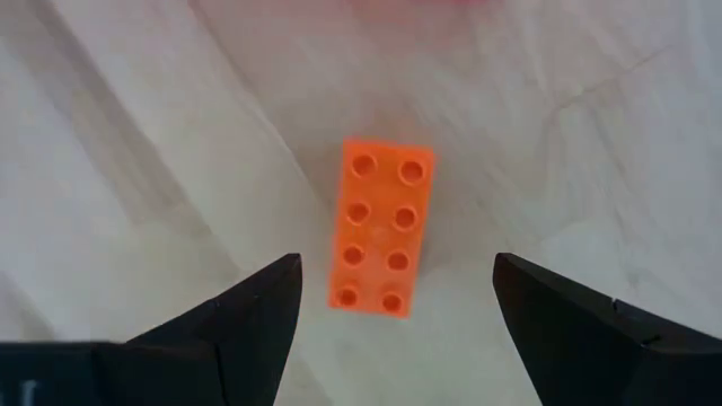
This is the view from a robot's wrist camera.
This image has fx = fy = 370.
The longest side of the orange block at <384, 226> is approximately six centimetres.
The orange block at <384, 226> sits thirteen centimetres from the camera.
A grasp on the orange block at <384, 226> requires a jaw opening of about three centimetres.
